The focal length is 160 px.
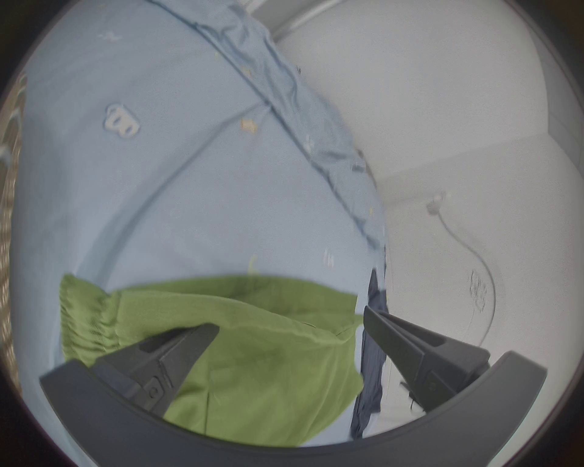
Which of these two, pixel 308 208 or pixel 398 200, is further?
pixel 398 200

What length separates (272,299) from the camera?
188mm

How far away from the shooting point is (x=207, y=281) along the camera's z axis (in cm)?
13.5

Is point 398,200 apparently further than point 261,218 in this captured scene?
Yes

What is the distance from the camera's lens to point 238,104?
217mm

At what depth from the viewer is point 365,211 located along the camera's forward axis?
1.854 feet

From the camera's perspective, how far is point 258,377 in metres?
0.140

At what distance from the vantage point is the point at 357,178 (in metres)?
0.531

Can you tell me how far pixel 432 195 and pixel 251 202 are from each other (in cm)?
141.4

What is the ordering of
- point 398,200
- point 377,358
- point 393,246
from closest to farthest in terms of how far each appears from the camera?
point 377,358 → point 393,246 → point 398,200

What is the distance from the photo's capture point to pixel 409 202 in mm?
1067

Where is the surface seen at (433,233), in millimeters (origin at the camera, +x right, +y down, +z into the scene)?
(943, -6, 824)

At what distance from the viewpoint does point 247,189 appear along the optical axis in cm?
20.6

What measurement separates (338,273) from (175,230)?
0.344 m

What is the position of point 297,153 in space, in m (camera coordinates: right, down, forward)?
(0.014, -0.186, 0.340)

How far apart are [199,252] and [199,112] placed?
186 millimetres

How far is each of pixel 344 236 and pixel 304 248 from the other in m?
0.220

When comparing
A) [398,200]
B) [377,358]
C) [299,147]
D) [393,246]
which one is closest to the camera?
[299,147]

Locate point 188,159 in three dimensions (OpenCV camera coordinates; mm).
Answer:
(-113, -82, 145)

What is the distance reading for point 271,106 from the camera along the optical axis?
0.972 ft

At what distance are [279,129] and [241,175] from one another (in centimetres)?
18.6

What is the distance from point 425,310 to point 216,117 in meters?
1.129

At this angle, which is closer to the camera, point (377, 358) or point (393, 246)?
point (377, 358)
